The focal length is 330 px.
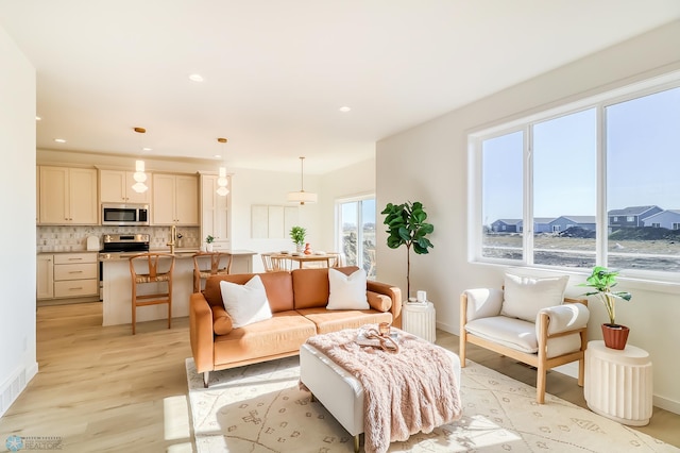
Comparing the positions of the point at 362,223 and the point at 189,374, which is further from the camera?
the point at 362,223

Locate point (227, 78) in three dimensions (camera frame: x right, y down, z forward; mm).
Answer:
(-1101, -1456, 3238)

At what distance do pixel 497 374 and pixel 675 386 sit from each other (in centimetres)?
121

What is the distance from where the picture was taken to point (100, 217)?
20.5 feet

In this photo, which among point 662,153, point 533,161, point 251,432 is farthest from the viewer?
point 533,161

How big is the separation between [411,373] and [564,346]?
4.86ft

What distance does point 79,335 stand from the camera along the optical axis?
13.7ft

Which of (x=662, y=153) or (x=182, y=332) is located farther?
(x=182, y=332)

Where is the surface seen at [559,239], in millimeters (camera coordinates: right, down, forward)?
(2194, 133, 3297)

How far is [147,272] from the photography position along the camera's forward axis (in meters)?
4.70

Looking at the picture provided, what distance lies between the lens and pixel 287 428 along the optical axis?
2234 mm

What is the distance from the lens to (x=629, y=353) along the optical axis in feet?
7.58

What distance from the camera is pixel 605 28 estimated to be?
8.15ft

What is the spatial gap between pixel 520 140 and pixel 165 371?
4.38m

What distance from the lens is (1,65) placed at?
246 cm

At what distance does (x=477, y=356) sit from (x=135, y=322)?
13.7 feet

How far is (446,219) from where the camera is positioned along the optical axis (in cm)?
430

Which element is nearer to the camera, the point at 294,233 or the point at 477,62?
the point at 477,62

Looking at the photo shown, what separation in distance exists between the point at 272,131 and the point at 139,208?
350 centimetres

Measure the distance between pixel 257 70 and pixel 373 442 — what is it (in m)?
3.11

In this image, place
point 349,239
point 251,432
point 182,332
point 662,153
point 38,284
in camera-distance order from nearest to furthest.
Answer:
point 251,432 < point 662,153 < point 182,332 < point 38,284 < point 349,239

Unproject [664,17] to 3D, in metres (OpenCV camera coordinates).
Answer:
(2.33, -1.50, 2.37)

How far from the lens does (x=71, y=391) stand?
2729 millimetres
